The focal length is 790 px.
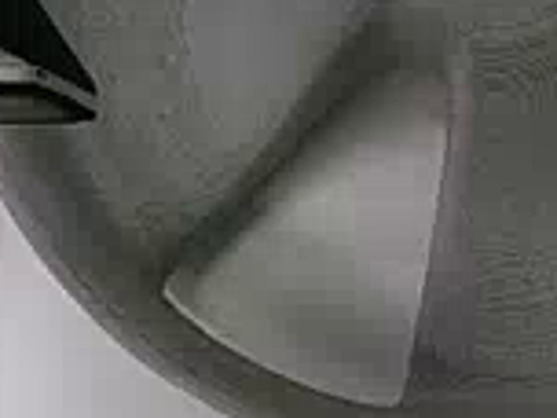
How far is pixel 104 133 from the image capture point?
0.239 m

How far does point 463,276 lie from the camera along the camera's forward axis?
0.713 ft

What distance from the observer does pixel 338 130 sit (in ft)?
0.831

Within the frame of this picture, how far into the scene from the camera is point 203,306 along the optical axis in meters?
0.252

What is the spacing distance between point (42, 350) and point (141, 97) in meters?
0.086

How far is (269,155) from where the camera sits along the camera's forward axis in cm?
24.3

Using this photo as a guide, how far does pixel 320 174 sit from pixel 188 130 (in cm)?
4.2

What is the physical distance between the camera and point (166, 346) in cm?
20.3

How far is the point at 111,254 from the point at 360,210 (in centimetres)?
7.4

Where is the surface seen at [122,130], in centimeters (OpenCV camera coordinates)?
(-4.2, -2.2, 24.0)

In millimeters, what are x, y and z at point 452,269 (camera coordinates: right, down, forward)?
(49, 17, 218)

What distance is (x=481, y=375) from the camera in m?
0.214

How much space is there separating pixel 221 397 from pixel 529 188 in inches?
3.92

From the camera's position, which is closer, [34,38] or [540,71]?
[34,38]

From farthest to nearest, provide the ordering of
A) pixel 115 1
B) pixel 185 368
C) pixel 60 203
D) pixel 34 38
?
1. pixel 115 1
2. pixel 60 203
3. pixel 185 368
4. pixel 34 38

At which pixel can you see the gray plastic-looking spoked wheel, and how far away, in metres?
(514,225), 0.214 metres

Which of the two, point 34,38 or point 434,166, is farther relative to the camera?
point 434,166

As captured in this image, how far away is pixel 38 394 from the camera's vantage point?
10.25 inches
